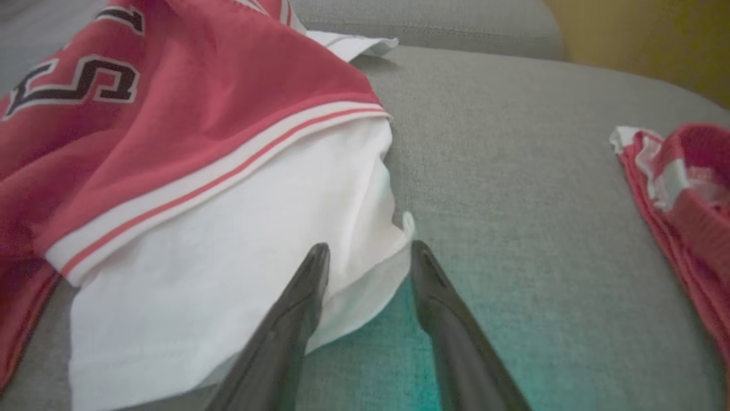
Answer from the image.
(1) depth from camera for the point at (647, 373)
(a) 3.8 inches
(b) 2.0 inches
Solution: (a)
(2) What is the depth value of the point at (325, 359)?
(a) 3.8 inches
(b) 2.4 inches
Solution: (a)
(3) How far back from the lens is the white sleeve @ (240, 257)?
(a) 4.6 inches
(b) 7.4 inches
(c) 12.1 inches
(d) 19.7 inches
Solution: (a)
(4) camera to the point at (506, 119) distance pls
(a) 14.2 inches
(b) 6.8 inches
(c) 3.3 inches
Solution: (b)
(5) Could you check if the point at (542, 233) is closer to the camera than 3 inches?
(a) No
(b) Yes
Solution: (a)
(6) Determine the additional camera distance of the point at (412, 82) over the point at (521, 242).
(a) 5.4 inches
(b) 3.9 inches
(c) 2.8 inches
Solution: (c)
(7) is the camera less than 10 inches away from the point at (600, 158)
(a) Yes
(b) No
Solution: (a)
